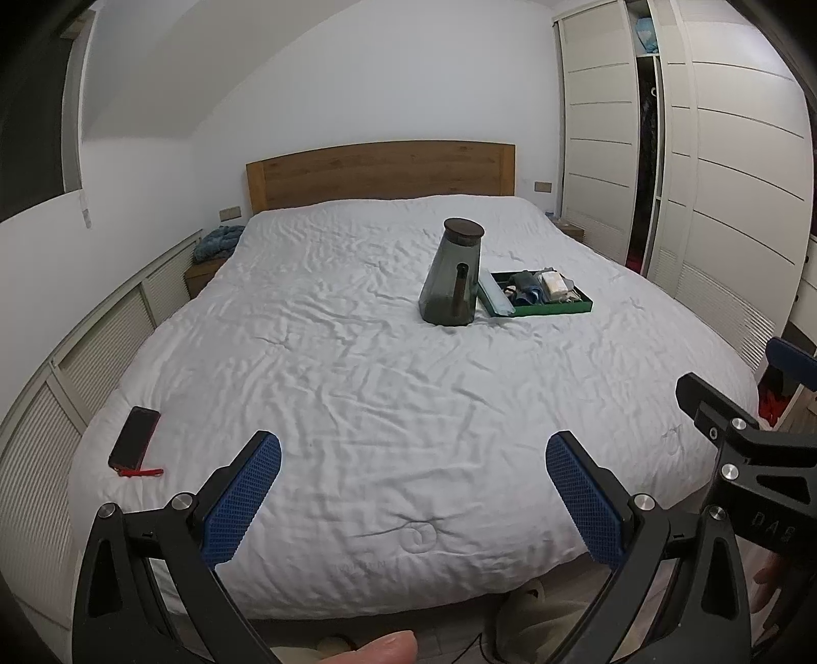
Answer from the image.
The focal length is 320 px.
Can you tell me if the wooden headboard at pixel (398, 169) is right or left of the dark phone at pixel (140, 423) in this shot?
Right

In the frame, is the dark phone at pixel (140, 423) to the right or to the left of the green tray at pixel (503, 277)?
Left

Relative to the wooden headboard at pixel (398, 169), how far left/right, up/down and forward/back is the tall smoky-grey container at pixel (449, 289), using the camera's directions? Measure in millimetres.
Right 138 millimeters, down 939 millimeters, back 1046 millimeters

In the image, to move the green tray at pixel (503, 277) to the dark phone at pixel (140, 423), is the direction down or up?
Down

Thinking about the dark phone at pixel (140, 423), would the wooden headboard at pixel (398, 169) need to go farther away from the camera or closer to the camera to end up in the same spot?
Closer

